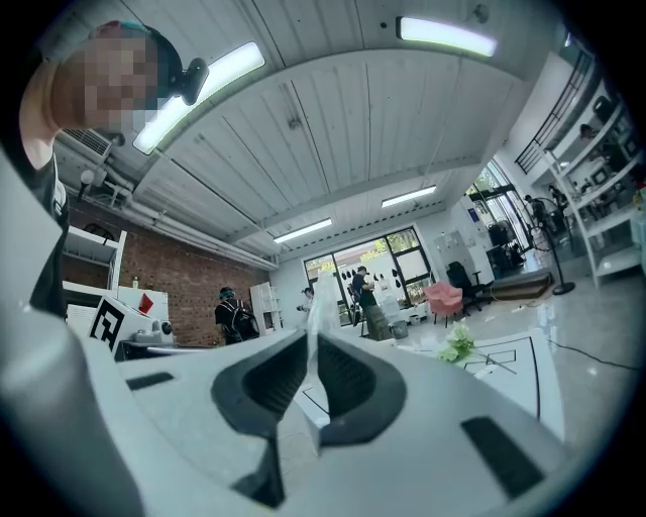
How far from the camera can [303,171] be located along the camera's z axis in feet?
6.716

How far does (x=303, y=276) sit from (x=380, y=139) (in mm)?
3724

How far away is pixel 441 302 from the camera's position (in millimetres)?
2405

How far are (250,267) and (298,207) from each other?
85.77 inches

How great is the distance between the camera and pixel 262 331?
3.227 metres

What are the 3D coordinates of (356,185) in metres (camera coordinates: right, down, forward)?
(0.713, -1.301, 2.554)

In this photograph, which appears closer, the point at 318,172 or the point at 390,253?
the point at 318,172

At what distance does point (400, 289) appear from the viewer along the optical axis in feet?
12.757

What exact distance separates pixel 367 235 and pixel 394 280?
148.4cm

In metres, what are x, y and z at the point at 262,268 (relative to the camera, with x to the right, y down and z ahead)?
(-1.602, 0.315, 4.355)

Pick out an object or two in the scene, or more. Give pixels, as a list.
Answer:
- clear plastic container [323,305]
- green sprig [458,343]
- tabletop [525,364]

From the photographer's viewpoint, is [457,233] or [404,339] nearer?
[404,339]

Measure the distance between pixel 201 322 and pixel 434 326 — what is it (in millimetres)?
4305

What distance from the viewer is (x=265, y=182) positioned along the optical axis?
206.8 cm

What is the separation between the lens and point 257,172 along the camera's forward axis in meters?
1.862

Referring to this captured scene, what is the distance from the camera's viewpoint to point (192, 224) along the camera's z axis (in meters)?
2.333

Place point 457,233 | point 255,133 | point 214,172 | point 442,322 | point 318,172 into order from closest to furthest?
point 255,133
point 214,172
point 318,172
point 442,322
point 457,233

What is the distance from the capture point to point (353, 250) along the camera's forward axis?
447.8 cm
